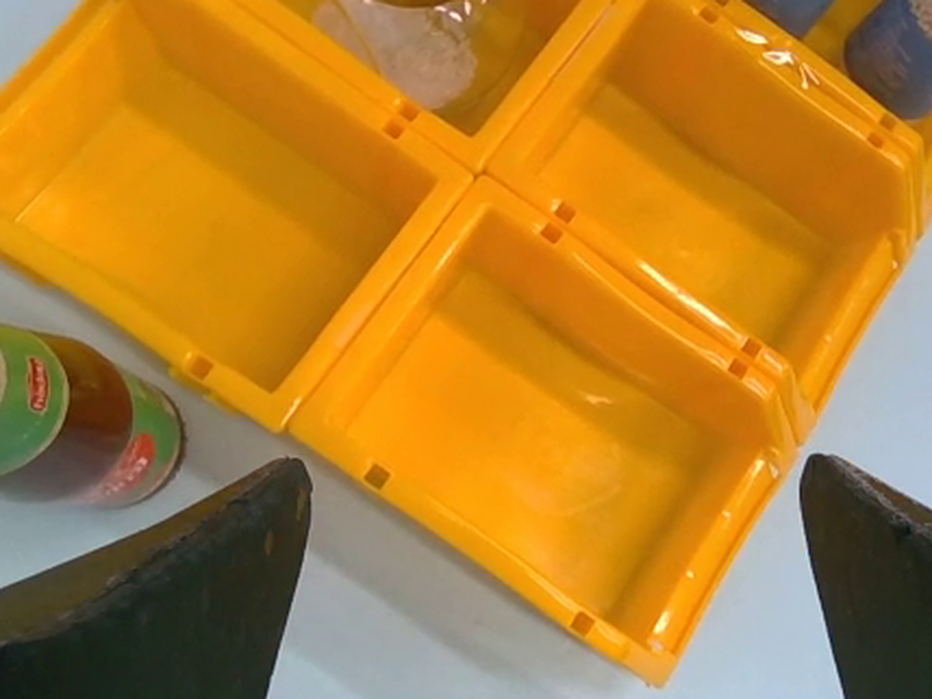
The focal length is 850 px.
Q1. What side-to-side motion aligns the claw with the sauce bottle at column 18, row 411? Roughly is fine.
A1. 5 inches to the left

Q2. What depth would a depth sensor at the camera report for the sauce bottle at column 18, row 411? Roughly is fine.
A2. 8 inches

